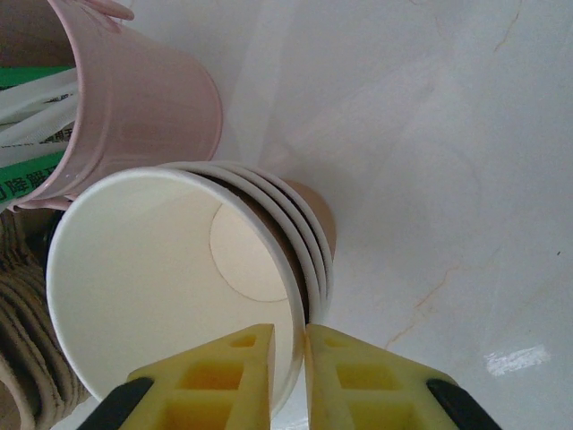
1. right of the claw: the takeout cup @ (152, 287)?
no
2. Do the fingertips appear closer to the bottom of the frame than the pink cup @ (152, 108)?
Yes.
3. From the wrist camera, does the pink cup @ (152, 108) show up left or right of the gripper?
Hmm, left.
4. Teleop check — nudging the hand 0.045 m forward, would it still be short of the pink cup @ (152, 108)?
yes
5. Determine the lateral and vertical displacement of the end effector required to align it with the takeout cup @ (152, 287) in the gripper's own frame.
It's 5.9 cm left and 2.3 cm down.
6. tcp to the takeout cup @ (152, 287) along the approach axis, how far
5.1 cm more.
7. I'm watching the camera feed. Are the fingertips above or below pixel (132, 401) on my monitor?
The fingertips appear above pixel (132, 401) in the camera image.
